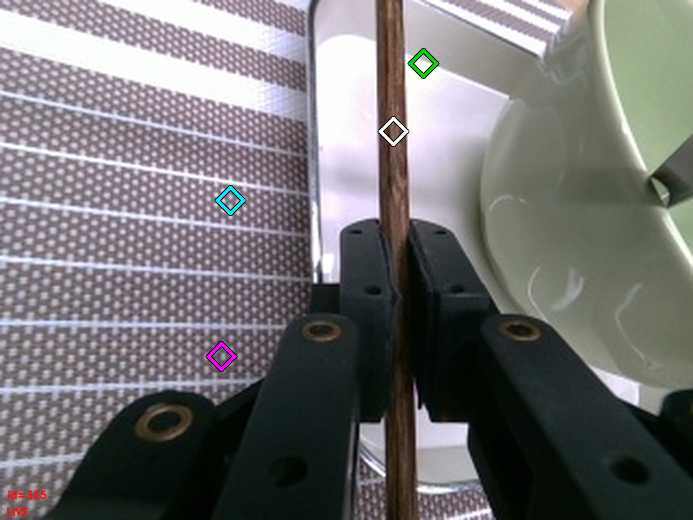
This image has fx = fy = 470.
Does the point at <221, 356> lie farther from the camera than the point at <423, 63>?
No.

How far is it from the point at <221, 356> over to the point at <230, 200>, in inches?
1.6 inches.

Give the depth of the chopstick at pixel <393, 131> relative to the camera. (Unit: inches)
4.2 inches.

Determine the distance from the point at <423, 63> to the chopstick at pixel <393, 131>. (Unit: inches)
3.2 inches.

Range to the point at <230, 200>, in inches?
4.8 inches.

